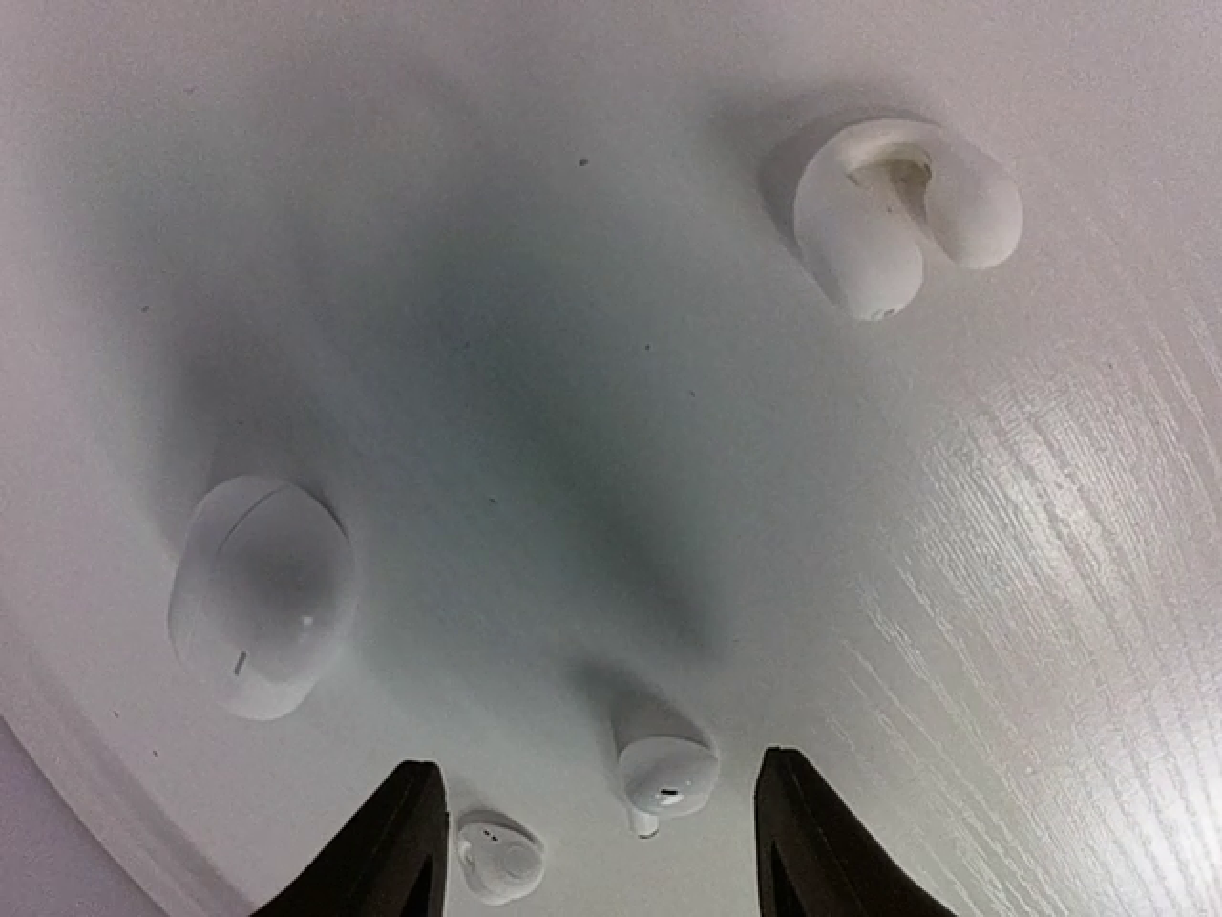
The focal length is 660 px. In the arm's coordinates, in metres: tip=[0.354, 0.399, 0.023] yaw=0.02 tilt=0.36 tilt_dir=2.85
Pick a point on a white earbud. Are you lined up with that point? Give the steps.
White earbud: at (667, 770)
Going straight down, the gripper lands at: (635, 706)
Offset right in the picture ≈ 0.008 m
Offset up in the picture ≈ -0.013 m
Picture right, in the arm's axes = (cos(yaw), sin(yaw)) = (cos(0.02), sin(0.02)) = (1.000, 0.020)
Picture up, in the arm's axes = (-sin(yaw), cos(yaw)) = (-0.020, 1.000)
Move = offset right × picture right + offset up × picture up = 0.008 × (1.000, 0.020) + (-0.013) × (-0.020, 1.000) = (0.008, -0.013) m
Goal = tip + move = (0.354, 0.399) + (0.008, -0.013) = (0.362, 0.386) m
Length of the move = √(0.008² + (-0.013)²) = 0.015 m
Lined up (within 0.02 m)? 0.015 < 0.02, so yes
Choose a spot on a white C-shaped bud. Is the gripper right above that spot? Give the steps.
White C-shaped bud: at (902, 214)
Going straight down, the gripper lands at: (635, 706)
Offset right in the picture ≈ 0.034 m
Offset up in the picture ≈ 0.083 m
Picture right, in the arm's axes = (cos(yaw), sin(yaw)) = (cos(0.02), sin(0.02)) = (1.000, 0.020)
Picture up, in the arm's axes = (-sin(yaw), cos(yaw)) = (-0.020, 1.000)
Move = offset right × picture right + offset up × picture up = 0.034 × (1.000, 0.020) + 0.083 × (-0.020, 1.000) = (0.032, 0.084) m
Goal = tip + move = (0.354, 0.399) + (0.032, 0.084) = (0.386, 0.483) m
Length of the move = √(0.032² + 0.084²) = 0.090 m
Lined up (within 0.02 m)? 0.090 ≥ 0.02, so no
